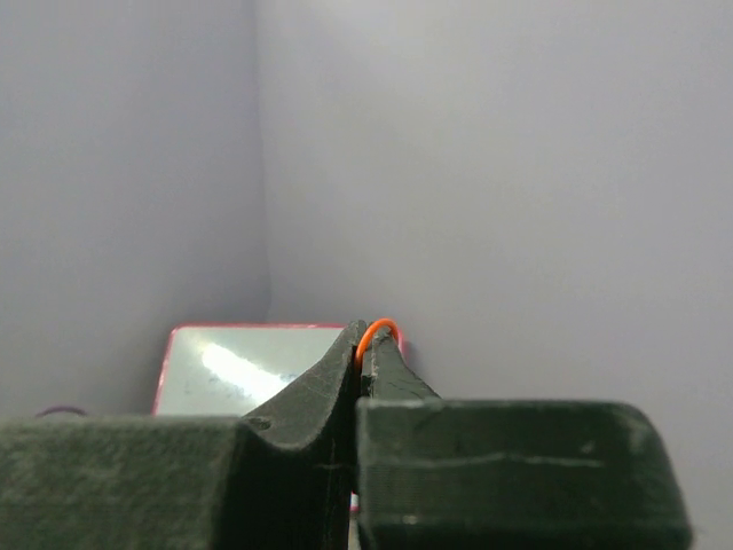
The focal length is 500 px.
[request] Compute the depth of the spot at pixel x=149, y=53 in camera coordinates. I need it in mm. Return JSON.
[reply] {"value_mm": 779}
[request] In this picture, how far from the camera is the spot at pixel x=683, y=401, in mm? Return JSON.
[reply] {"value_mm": 637}
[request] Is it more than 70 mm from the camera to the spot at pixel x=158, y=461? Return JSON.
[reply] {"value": false}
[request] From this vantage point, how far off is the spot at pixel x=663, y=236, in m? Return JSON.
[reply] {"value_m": 0.602}
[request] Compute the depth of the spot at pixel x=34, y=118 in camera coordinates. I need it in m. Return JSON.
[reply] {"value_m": 0.679}
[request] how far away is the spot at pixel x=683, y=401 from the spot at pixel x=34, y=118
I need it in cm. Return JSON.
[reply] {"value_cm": 94.4}
